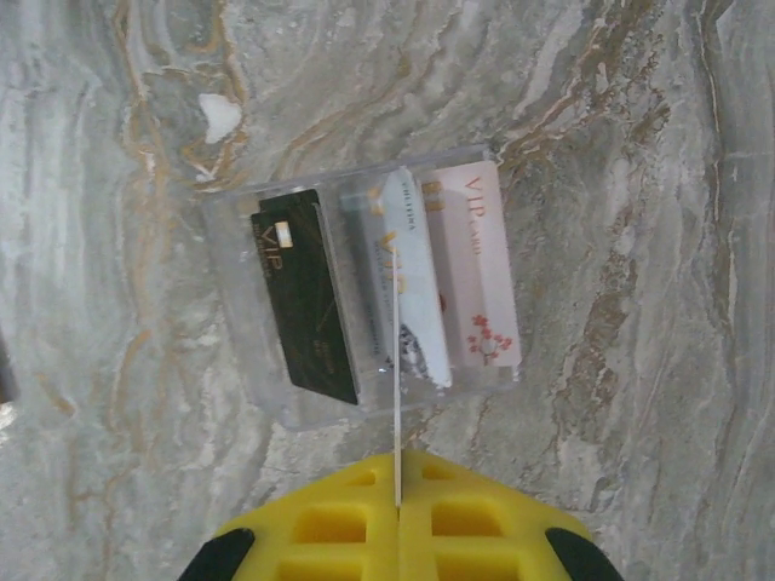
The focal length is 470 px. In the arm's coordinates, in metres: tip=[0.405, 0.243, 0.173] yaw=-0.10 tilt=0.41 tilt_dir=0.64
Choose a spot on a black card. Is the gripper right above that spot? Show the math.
Black card: at (305, 297)
Spot straight below the gripper: (309, 330)
Gap right in the image ≈ -0.001 m
Gap up in the image ≈ 0.015 m
Image right, in the arm's axes = (cos(yaw), sin(yaw)) = (cos(-0.10), sin(-0.10)) = (0.995, -0.100)
Image up, in the arm's axes = (-sin(yaw), cos(yaw)) = (0.100, 0.995)
Move = gap right * image right + gap up * image up = -0.001 * (0.995, -0.100) + 0.015 * (0.100, 0.995) = (0.001, 0.015) m
Goal = tip + move = (0.405, 0.243) + (0.001, 0.015) = (0.406, 0.258) m
Length of the move = sqrt(0.001^2 + 0.015^2) = 0.015 m
Lined up (within 0.02 m)? 0.015 < 0.02, so yes
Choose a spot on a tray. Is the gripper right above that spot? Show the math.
Tray: at (236, 272)
Spot straight below the gripper: (309, 330)
Gap right in the image ≈ -0.028 m
Gap up in the image ≈ 0.022 m
Image right, in the arm's axes = (cos(yaw), sin(yaw)) = (cos(-0.10), sin(-0.10)) = (0.995, -0.100)
Image up, in the arm's axes = (-sin(yaw), cos(yaw)) = (0.100, 0.995)
Move = gap right * image right + gap up * image up = -0.028 * (0.995, -0.100) + 0.022 * (0.100, 0.995) = (-0.026, 0.025) m
Goal = tip + move = (0.405, 0.243) + (-0.026, 0.025) = (0.379, 0.268) m
Length of the move = sqrt((-0.026)^2 + 0.025^2) = 0.036 m
Lined up (within 0.02 m)? 0.036 >= 0.02, so no
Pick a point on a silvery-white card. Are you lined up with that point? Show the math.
Silvery-white card: at (415, 285)
Spot straight below the gripper: (309, 330)
Gap right in the image ≈ 0.040 m
Gap up in the image ≈ 0.021 m
Image right, in the arm's axes = (cos(yaw), sin(yaw)) = (cos(-0.10), sin(-0.10)) = (0.995, -0.100)
Image up, in the arm's axes = (-sin(yaw), cos(yaw)) = (0.100, 0.995)
Move = gap right * image right + gap up * image up = 0.040 * (0.995, -0.100) + 0.021 * (0.100, 0.995) = (0.042, 0.017) m
Goal = tip + move = (0.405, 0.243) + (0.042, 0.017) = (0.447, 0.260) m
Length of the move = sqrt(0.042^2 + 0.017^2) = 0.045 m
Lined up (within 0.02 m)? 0.045 >= 0.02, so no
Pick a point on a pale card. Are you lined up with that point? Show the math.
Pale card: at (481, 272)
Spot straight below the gripper: (309, 330)
Gap right in the image ≈ 0.068 m
Gap up in the image ≈ 0.024 m
Image right, in the arm's axes = (cos(yaw), sin(yaw)) = (cos(-0.10), sin(-0.10)) = (0.995, -0.100)
Image up, in the arm's axes = (-sin(yaw), cos(yaw)) = (0.100, 0.995)
Move = gap right * image right + gap up * image up = 0.068 * (0.995, -0.100) + 0.024 * (0.100, 0.995) = (0.070, 0.017) m
Goal = tip + move = (0.405, 0.243) + (0.070, 0.017) = (0.475, 0.260) m
Length of the move = sqrt(0.070^2 + 0.017^2) = 0.072 m
Lined up (within 0.02 m)? 0.072 >= 0.02, so no
